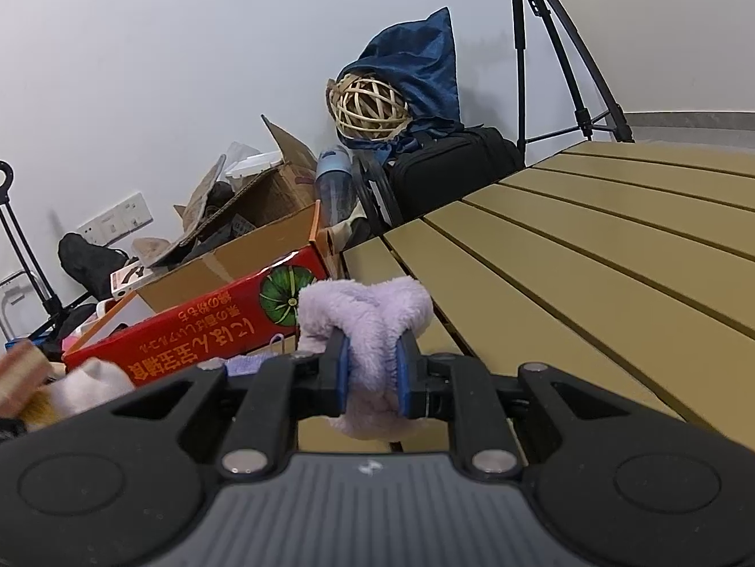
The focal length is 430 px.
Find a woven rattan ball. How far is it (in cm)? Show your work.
Pixel: (367, 107)
Edges: (366, 140), (372, 76)
Apparent span = sqrt((372 - 366)^2 + (140 - 76)^2) = 64 px
Physical span ≈ 14.8 cm
Depth = focal length * physical span / apparent span = 430 * 14.8 / 64 = 99.4 cm
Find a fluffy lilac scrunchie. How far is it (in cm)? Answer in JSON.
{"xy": [364, 314], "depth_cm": 12.5}
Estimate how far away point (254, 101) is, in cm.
104.3
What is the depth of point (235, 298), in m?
0.36
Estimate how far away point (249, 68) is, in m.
1.02
